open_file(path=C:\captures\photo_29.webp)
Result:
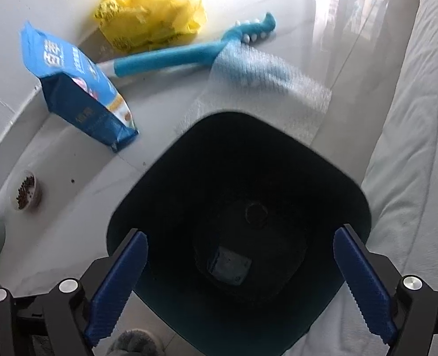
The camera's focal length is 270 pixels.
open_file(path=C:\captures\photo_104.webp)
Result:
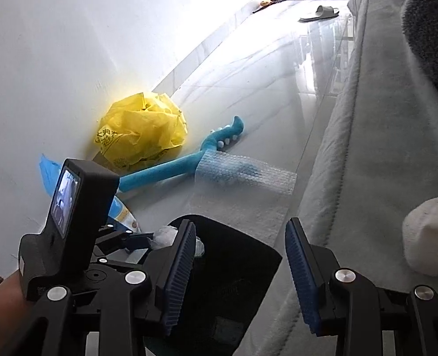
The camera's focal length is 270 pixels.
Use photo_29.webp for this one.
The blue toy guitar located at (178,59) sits 667 millimeters from the camera.
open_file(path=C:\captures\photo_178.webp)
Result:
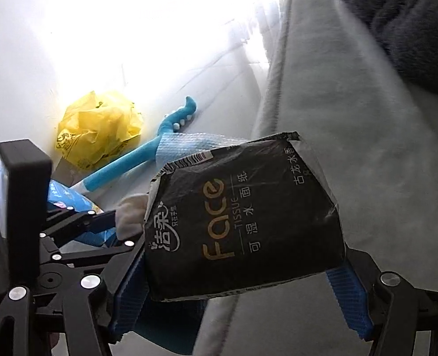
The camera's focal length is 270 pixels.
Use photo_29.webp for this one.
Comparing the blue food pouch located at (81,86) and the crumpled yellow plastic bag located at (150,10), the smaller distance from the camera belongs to the blue food pouch.
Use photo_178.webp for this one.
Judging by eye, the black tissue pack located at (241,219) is 95 millimeters from the camera.
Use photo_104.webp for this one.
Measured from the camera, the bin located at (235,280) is 611 millimeters away.
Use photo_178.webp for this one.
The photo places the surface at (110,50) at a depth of 1105 millimeters.
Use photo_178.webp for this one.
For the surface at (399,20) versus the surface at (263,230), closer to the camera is the surface at (263,230).
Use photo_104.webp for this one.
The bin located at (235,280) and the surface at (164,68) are 988 millimeters apart.
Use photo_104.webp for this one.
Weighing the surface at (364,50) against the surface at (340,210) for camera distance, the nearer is the surface at (340,210).
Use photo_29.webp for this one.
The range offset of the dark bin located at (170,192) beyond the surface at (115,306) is 243 millimeters.
